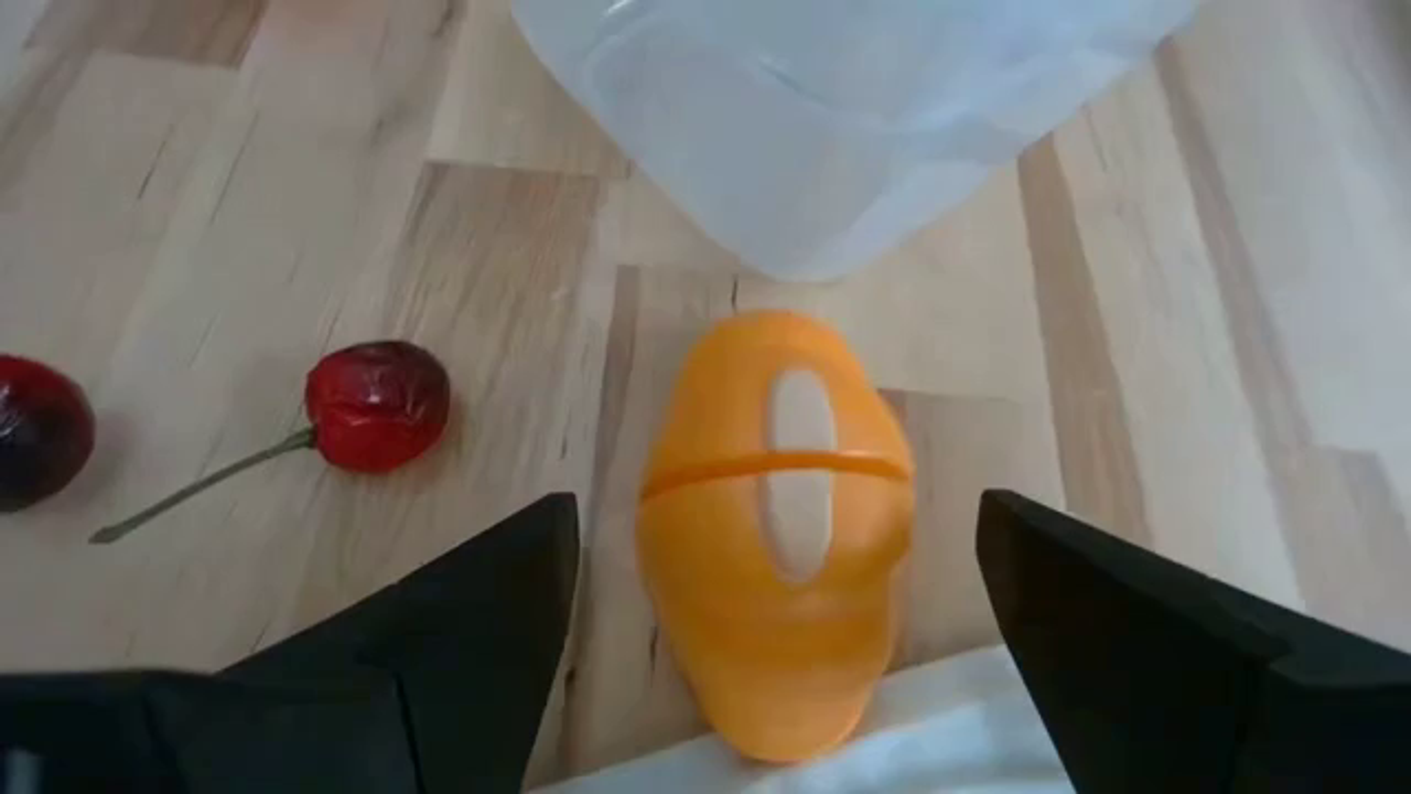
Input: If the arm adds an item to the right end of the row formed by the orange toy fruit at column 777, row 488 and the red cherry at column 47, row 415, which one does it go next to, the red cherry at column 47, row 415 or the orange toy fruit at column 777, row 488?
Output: the orange toy fruit
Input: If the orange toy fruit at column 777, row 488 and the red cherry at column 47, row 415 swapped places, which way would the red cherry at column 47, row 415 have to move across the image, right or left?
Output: right
